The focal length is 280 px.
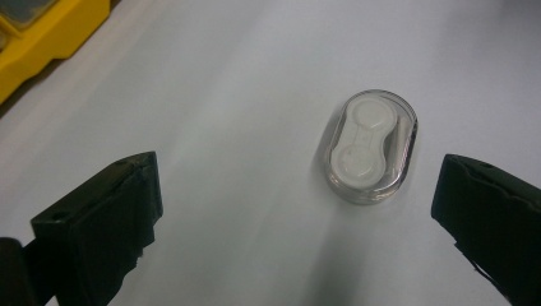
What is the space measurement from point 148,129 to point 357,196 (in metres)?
0.134

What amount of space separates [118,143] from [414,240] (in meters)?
0.180

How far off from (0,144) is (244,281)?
0.183 metres

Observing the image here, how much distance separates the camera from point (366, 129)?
0.483ft

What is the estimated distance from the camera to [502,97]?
17.0 centimetres

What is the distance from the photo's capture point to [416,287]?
131 millimetres

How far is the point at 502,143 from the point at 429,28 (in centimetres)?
9.5

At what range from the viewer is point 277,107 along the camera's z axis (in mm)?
178

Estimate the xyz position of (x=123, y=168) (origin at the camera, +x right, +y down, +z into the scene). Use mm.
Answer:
(-40, 4, 74)

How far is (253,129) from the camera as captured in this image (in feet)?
0.565

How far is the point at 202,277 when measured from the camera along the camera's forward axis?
0.139 meters

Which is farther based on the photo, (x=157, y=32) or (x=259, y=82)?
(x=157, y=32)

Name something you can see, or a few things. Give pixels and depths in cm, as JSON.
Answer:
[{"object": "case", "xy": [370, 147], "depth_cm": 14.3}]

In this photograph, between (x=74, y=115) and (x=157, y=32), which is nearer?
(x=74, y=115)

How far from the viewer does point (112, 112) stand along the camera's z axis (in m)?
0.185

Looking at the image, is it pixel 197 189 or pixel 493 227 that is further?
pixel 197 189

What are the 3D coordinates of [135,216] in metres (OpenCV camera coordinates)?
(-0.036, 0.017, 0.073)

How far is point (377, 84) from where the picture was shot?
0.592ft
